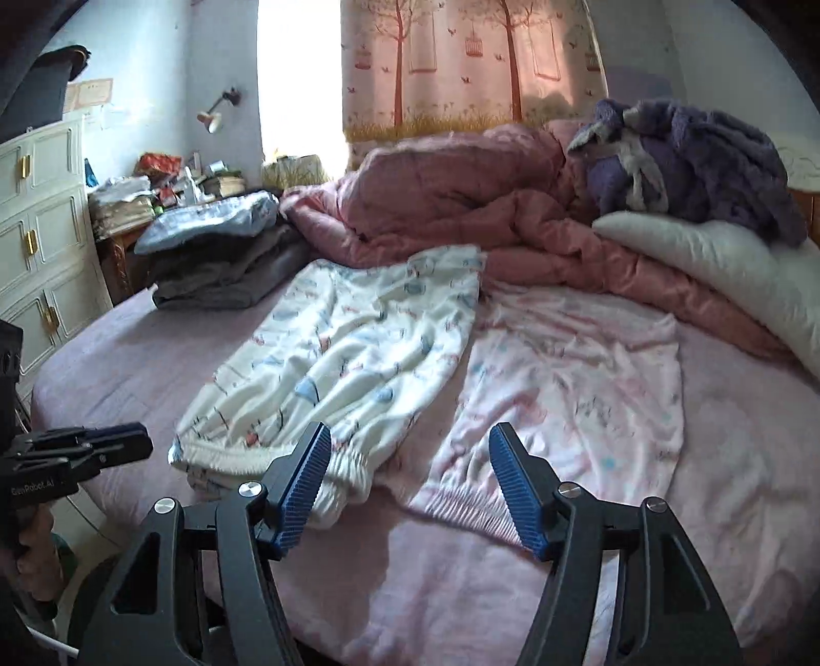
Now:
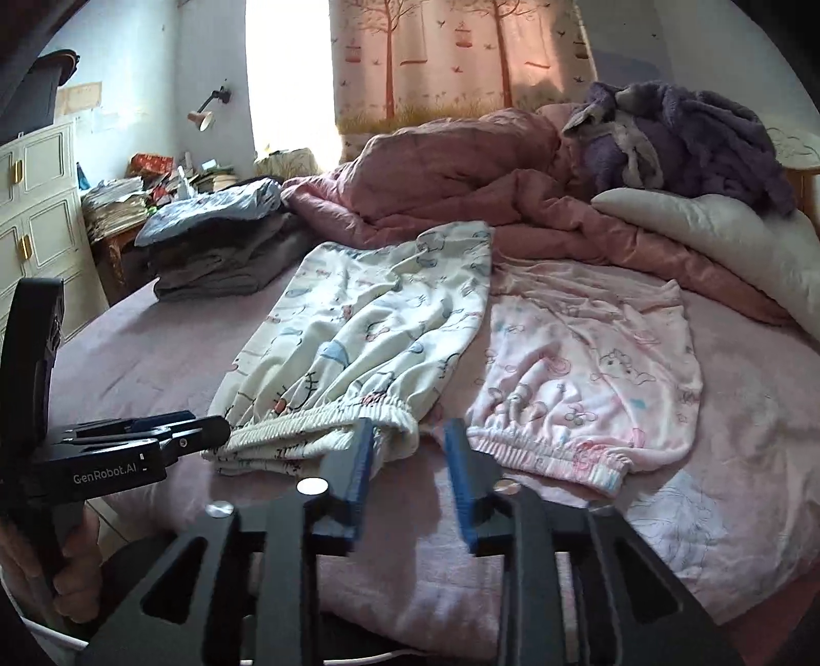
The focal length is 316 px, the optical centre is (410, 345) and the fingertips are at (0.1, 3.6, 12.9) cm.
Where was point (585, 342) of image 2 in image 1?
[565, 388]
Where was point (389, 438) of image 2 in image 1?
[343, 491]
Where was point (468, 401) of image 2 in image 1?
[429, 453]
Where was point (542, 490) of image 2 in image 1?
[489, 549]
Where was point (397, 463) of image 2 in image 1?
[354, 511]
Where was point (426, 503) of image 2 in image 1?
[375, 551]
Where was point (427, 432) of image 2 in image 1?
[382, 484]
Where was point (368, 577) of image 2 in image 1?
[318, 609]
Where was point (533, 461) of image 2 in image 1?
[483, 521]
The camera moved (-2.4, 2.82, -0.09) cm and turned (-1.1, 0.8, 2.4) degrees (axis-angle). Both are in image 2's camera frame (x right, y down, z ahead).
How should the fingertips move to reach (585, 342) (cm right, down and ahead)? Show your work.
Match in image 1: (565, 388)
Lens distortion: too large to triangulate
Depth ≈ 24.1 cm
Right of the camera ≈ 15.0 cm
Down from the camera ≈ -0.3 cm
Offset = (right, down, depth) − fingertips = (15.0, -0.3, 24.1) − (0.1, 3.6, 12.9) = (14.9, -3.9, 11.2) cm
Would closing now pinch that exact spot? no
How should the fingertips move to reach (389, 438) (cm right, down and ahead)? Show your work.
Match in image 1: (343, 491)
Lens distortion: too large to triangulate
Depth ≈ 15.6 cm
Right of the camera = (x − centre x) × depth / focal length = (389 − 410) × 15.6 / 316 = -1.0 cm
Down from the camera = (y − centre y) × depth / focal length = (438 − 345) × 15.6 / 316 = 4.6 cm
Offset = (right, down, depth) − fingertips = (-1.0, 4.6, 15.6) − (0.1, 3.6, 12.9) = (-1.1, 1.0, 2.7) cm
Would closing now pinch that exact spot? no
